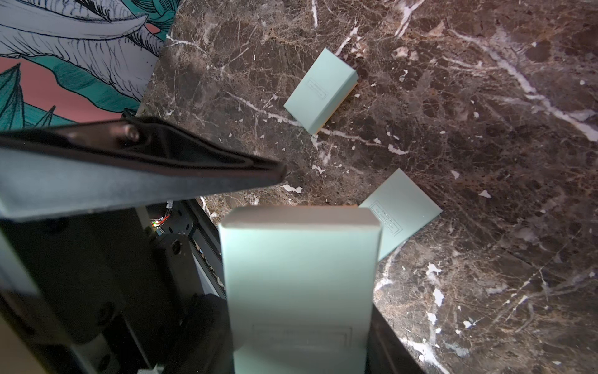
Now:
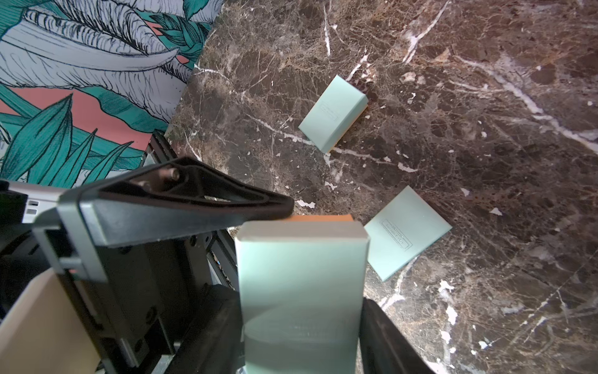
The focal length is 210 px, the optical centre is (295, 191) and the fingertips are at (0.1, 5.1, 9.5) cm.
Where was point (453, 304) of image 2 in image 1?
[440, 287]
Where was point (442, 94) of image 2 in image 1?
[435, 71]
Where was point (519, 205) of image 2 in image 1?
[508, 187]
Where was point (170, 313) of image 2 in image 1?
[143, 318]
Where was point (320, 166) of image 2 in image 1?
[307, 148]
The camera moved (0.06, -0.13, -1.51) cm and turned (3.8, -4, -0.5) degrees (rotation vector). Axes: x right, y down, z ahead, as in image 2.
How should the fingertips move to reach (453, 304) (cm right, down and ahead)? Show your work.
In image 1: (440, 287)
Lens distortion: small
Without the rotation = (440, 287) rotated by (-3.8, 4, 0.5) degrees = (467, 312)
Disparity in x = 467 - 453 = 14 px
Pixels from centre = 467 - 295 = 172 px
Depth = (focal length * move right - pixels from centre * move ahead) / disparity = (210 * 0.06 - 172 * (-1.51)) / 14 = (12.6 - (-259.72)) / 14 = 272.32 / 14 = 19.5 cm
Right of the camera ~ 14.7 cm
Down from the camera ~ 9.8 cm
From the fingertips = (right, down, depth) - fingertips = (14.7, 9.8, 19.5) - (0.1, 5.1, 9.5) = (14.6, 4.7, 10.0) cm
Would the fingertips close on that exact spot? no
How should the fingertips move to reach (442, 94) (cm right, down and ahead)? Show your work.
In image 1: (435, 71)
Lens distortion: small
Without the rotation = (435, 71) rotated by (-3.8, 4, 0.5) degrees = (453, 85)
Disparity in x = 453 - 442 = 11 px
Pixels from centre = 453 - 295 = 158 px
Depth = (focal length * move right - pixels from centre * move ahead) / disparity = (210 * 0.06 - 158 * (-1.51)) / 11 = (12.6 - (-238.58)) / 11 = 251.18 / 11 = 22.8 cm
Right of the camera ~ 15.9 cm
Down from the camera ~ -10.0 cm
From the fingertips = (right, down, depth) - fingertips = (15.9, -10.0, 22.8) - (0.1, 5.1, 9.5) = (15.8, -15.1, 13.3) cm
Would the fingertips close on that exact spot? no
